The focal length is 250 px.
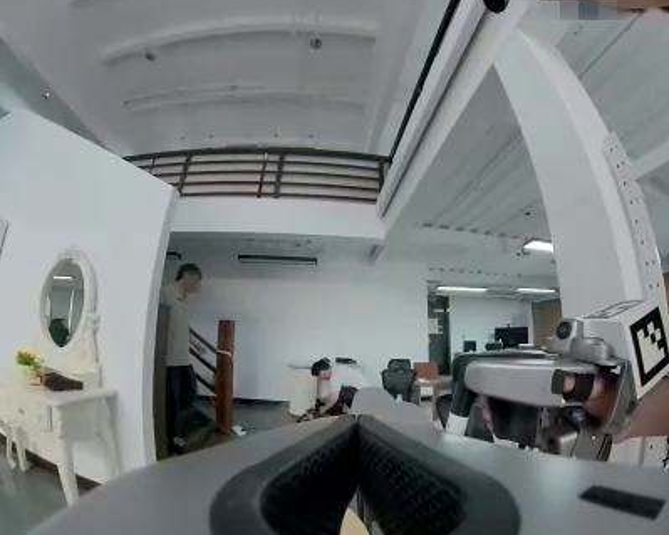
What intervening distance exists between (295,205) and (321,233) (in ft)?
1.580

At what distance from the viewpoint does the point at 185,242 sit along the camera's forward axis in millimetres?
3908

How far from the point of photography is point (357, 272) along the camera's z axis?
4.111 m

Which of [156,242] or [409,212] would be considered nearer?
[156,242]

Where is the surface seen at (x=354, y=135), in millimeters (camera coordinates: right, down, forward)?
(444, -3164, 5700)

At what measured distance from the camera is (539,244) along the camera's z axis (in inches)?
92.33

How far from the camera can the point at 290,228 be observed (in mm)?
2946

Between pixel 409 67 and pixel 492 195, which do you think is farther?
pixel 409 67

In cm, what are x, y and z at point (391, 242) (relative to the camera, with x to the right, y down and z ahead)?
(71.1, -32.1, 311.6)

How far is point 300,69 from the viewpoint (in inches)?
166.16

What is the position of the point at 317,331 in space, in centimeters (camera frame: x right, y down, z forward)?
(-26.6, 98.4, 382.8)

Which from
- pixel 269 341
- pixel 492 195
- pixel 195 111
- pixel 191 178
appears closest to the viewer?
pixel 492 195

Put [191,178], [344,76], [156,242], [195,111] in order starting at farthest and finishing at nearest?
[195,111] > [344,76] > [191,178] > [156,242]

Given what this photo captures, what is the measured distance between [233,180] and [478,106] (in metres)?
2.991

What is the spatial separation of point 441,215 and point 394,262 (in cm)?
150.2

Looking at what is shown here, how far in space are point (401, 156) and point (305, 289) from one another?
252.2cm

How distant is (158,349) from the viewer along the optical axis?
4.494ft

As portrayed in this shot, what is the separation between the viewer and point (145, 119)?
512.5cm

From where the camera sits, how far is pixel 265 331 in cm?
377.9

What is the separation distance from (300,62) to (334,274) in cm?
399.6

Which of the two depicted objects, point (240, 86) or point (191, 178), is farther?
point (240, 86)

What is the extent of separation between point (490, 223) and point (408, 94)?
112.16 inches

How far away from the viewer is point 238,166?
3296 millimetres
